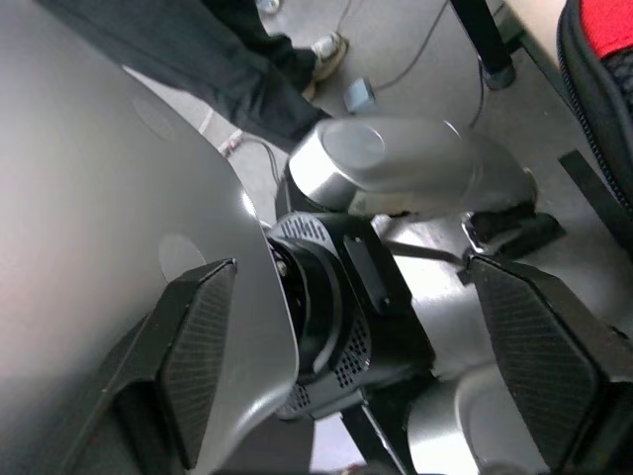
<question>What's the range from the camera to pixel (202, 341)?
[1] 0.7 inches [2] 1.1 inches [3] 1.9 inches [4] 3.1 inches</question>
<answer>[4] 3.1 inches</answer>
<question>How much distance separates the camera from pixel (72, 375)?
[1] 4.9 inches [2] 1.8 inches [3] 2.9 inches [4] 1.1 inches</question>
<answer>[3] 2.9 inches</answer>
<question>Pixel (31, 379) nearer to the lens than pixel (572, 178)?
[1] Yes [2] No</question>
<answer>[1] Yes</answer>
<question>Tell me the distance between pixel (572, 178) and pixel (343, 285).
[1] 31.4 inches [2] 138.5 inches [3] 65.9 inches</question>
<answer>[1] 31.4 inches</answer>
<question>Tell me the distance from the camera to pixel (337, 243).
[1] 4.6 inches [2] 9.7 inches</question>
<answer>[2] 9.7 inches</answer>
<question>Which would the camera see as farther away: pixel (343, 285) or pixel (580, 360)?
[1] pixel (580, 360) [2] pixel (343, 285)</question>
<answer>[2] pixel (343, 285)</answer>
